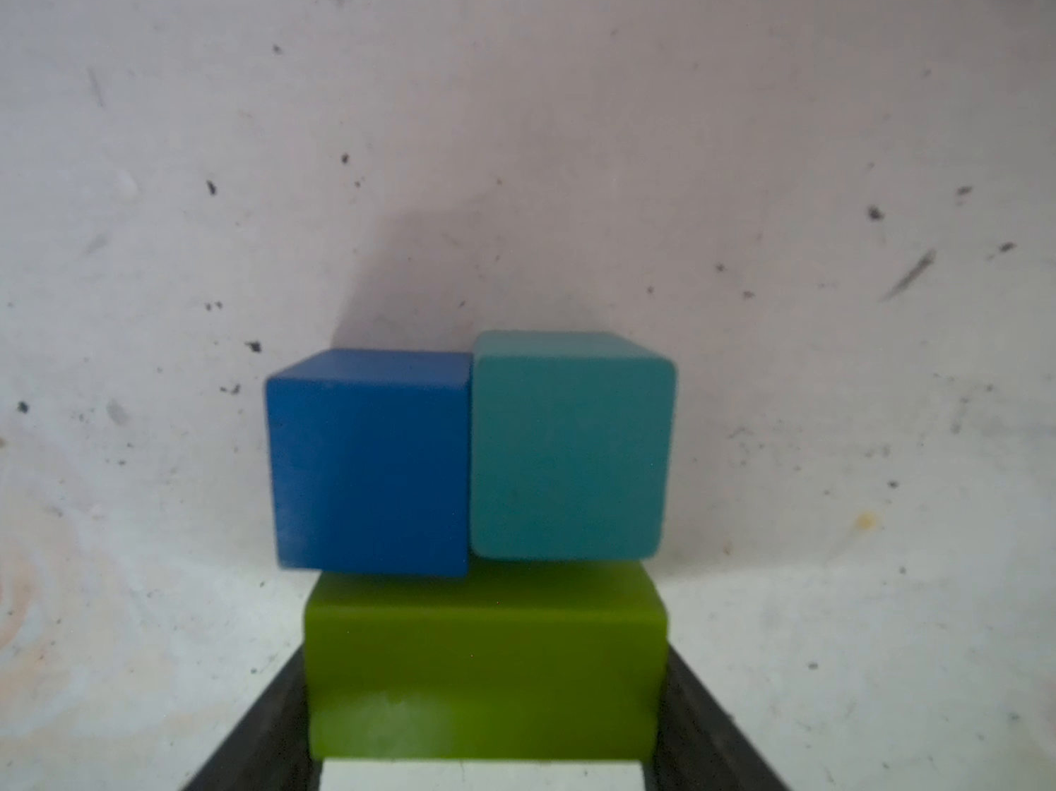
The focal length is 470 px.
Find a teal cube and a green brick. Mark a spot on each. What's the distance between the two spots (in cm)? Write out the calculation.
Teal cube: pixel (572, 445), depth ~ 7.0 cm
Green brick: pixel (482, 662), depth ~ 7.4 cm
Gap across the image ~ 3.5 cm
Depth gap = 7.4 - 7.0 = 0.4 cm
Total distance = sqrt(gap across the image**2 + depth gap**2) = sqrt(3.5**2 + 0.4**2) = 3.5 cm
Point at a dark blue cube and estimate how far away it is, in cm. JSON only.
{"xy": [369, 460], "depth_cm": 7.0}
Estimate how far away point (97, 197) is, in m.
0.091
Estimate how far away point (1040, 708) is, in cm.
11.7
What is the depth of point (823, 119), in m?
0.088
